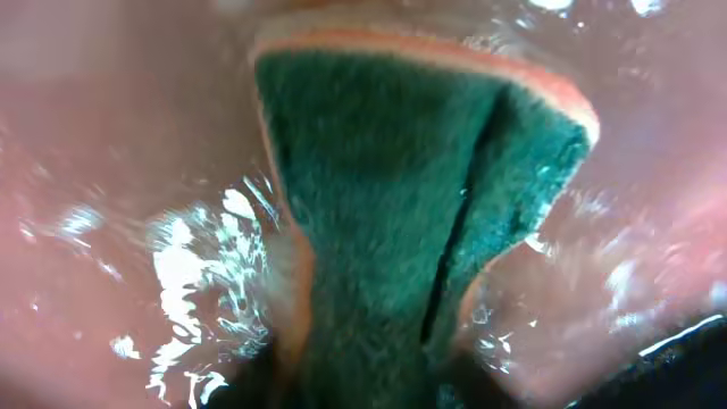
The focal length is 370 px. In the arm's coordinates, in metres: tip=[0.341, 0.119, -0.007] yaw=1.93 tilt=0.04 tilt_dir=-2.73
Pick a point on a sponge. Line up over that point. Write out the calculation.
Sponge: pixel (398, 227)
Where the gripper would land: (362, 336)
Error right in the image ≈ 0.006 m
Error up in the image ≈ 0.039 m
Image right, in the arm's axes = (cos(yaw), sin(yaw)) = (cos(1.93), sin(1.93)) = (-0.352, 0.936)
Image up, in the arm's axes = (-sin(yaw), cos(yaw)) = (-0.936, -0.352)
Move = error right · image right + error up · image up = 0.006 · (-0.352, 0.936) + 0.039 · (-0.936, -0.352) = (-0.039, -0.008) m
Goal = tip + move = (0.341, 0.119) + (-0.039, -0.008) = (0.302, 0.111) m
Distance to move = √((-0.039)² + (-0.008)²) = 0.040 m
Lined up before the move (within 0.02 m)? 0.040 ≥ 0.02, so no
